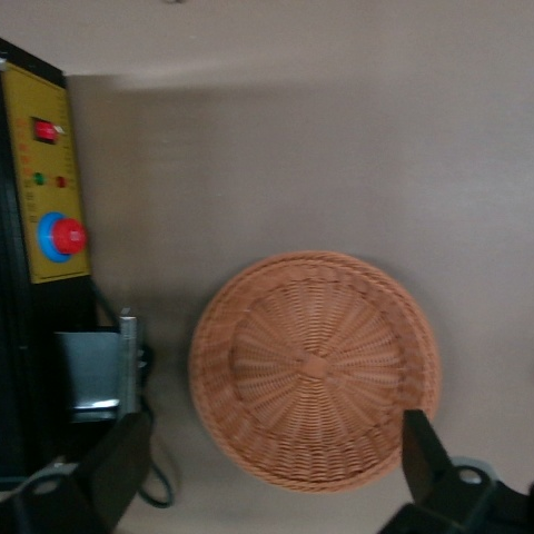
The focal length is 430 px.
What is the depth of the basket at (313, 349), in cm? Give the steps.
Real size ≈ 29.2 cm
Edges: (243, 467), (383, 273)
Apparent size = √((383 − 243)² + (467 − 273)²) = 239 px
Distance = focal length × real size ÷ apparent size = 430 × 29.2 ÷ 239 = 52.5 cm
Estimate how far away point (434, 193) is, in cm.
52.3
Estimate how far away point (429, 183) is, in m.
0.522
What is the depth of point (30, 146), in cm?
46.0
